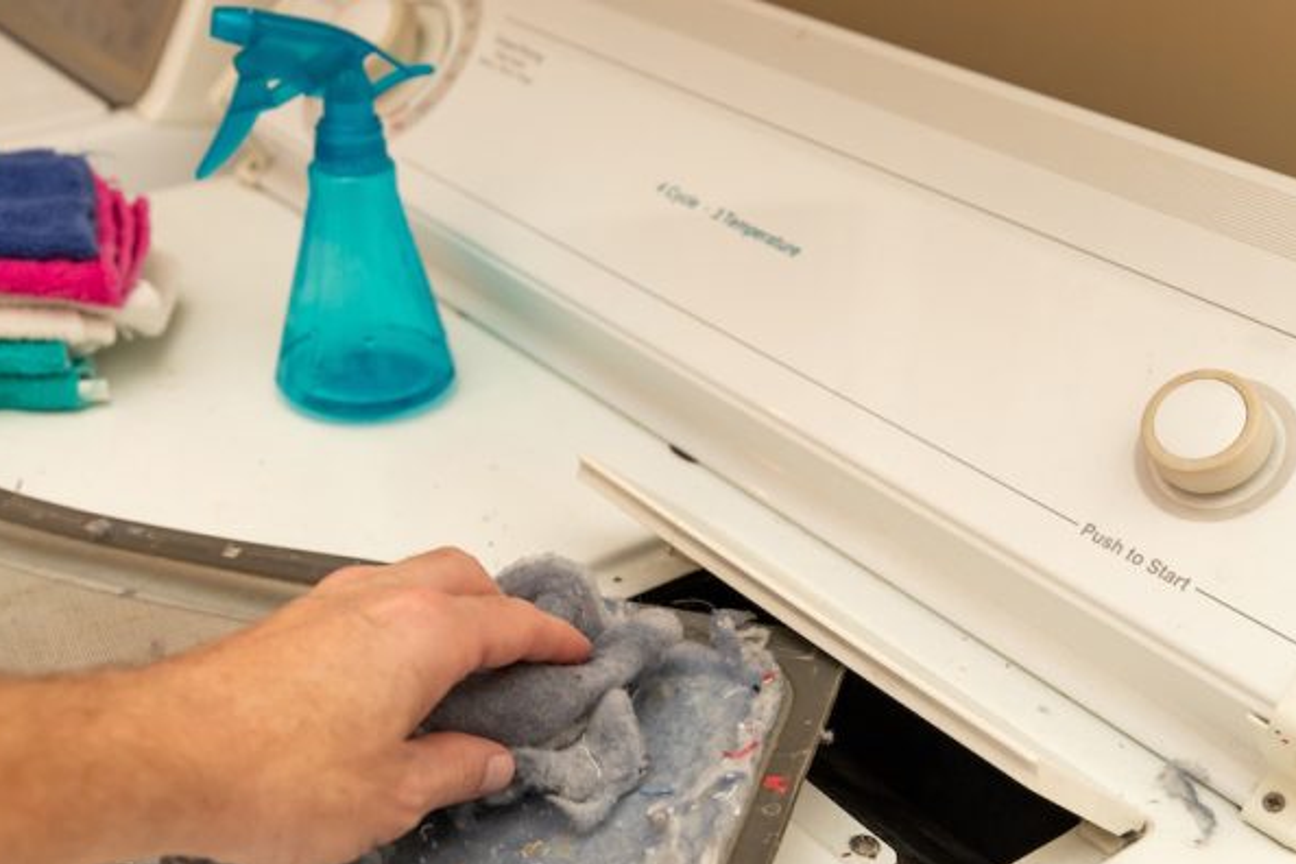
Operator: Measure the width of the spray bottle nozzle from the image.
1: 0.083 metres
2: 0.050 metres
Robot: 1
Operator: how far is the spray bottle nozzle at (293, 70) from the pink folded towel at (14, 273) in real life
1: 0.078 metres
2: 0.160 metres
3: 0.038 metres
Robot: 2
Operator: How far away does the spray bottle nozzle sit from the point where this was shot?
1: 0.982 metres
2: 2.154 metres
Robot: 1
